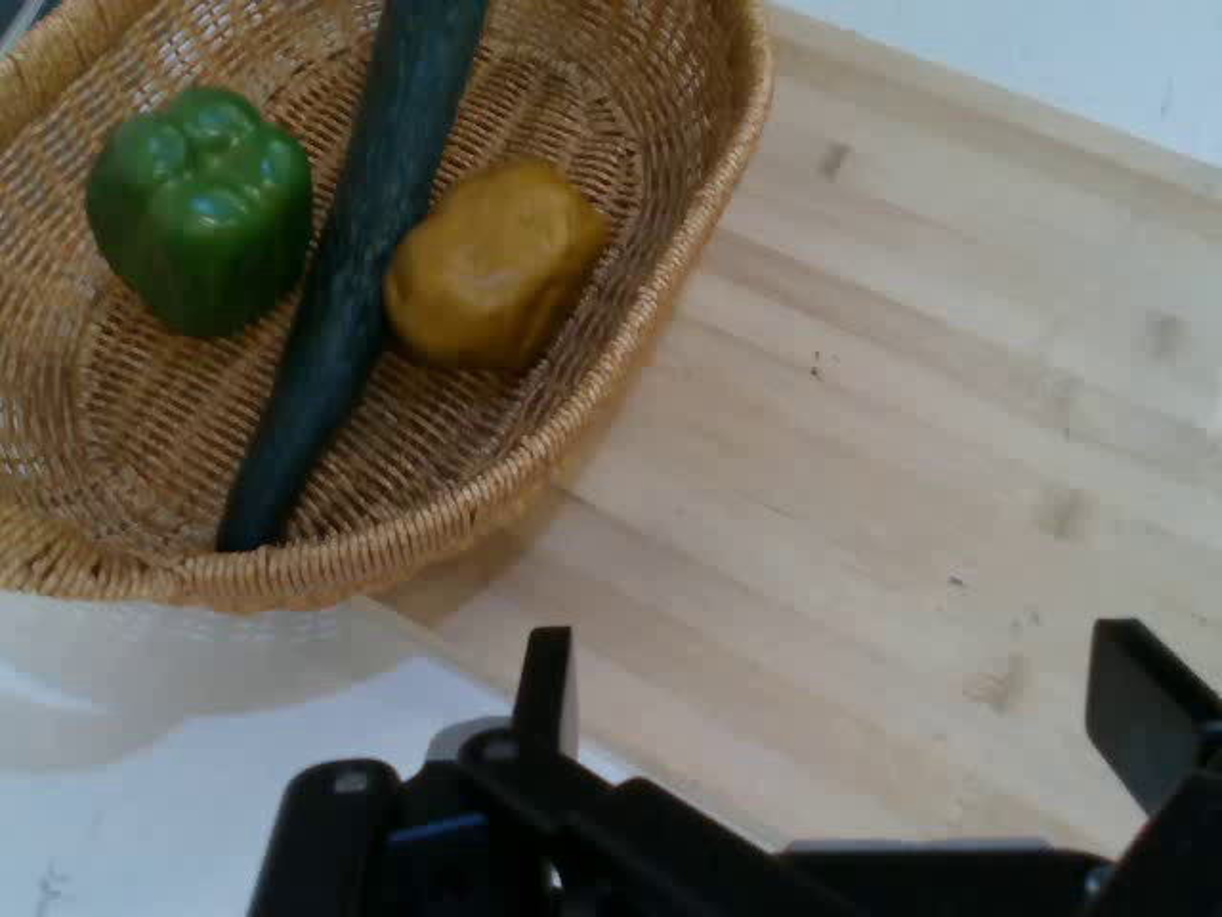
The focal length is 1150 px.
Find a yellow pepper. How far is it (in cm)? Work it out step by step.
Location: (491, 262)
Endpoints: (418, 354), (573, 183)
Span in the image = √((573 - 418)² + (354 - 183)²) = 231 px
True span ≈ 8.6 cm
Distance from the camera = focal length · true span / span in the image = 1150 · 8.6 / 231 = 42.8 cm
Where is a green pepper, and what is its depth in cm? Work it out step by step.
Location: (199, 203)
Endpoints: (127, 121), (286, 294)
Span in the image = √((286 - 127)² + (294 - 121)²) = 235 px
True span ≈ 7.9 cm
Distance from the camera = focal length · true span / span in the image = 1150 · 7.9 / 235 = 38.7 cm
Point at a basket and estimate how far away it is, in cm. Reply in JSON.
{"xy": [115, 553], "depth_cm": 34.2}
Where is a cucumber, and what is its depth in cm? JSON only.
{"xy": [356, 270], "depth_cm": 42.3}
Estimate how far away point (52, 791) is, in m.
0.38
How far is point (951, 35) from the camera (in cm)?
57.9
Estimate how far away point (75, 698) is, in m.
0.40
